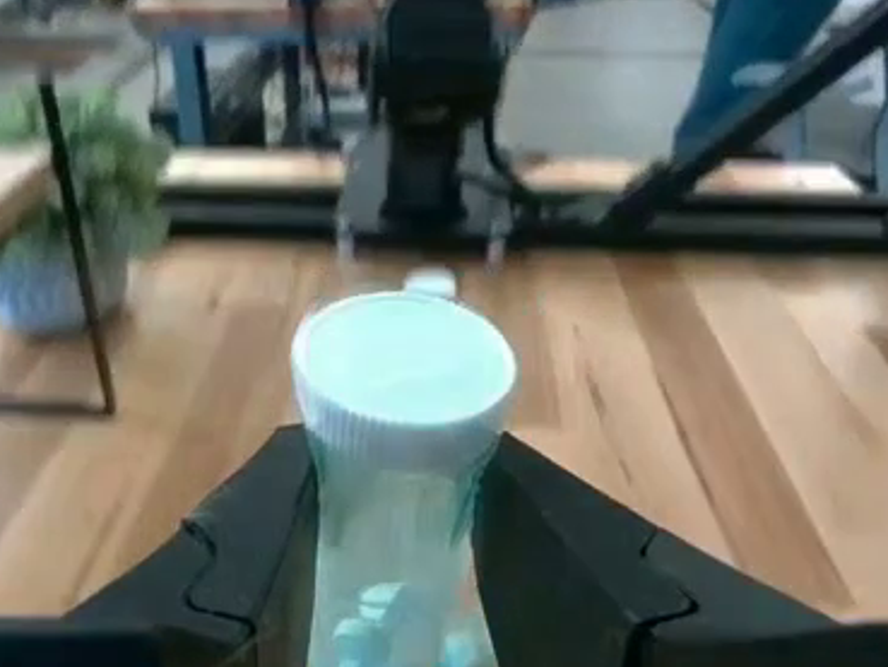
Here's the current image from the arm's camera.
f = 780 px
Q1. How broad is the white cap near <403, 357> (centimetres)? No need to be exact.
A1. ~3 centimetres

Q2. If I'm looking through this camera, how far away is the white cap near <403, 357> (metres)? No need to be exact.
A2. ~0.10 metres

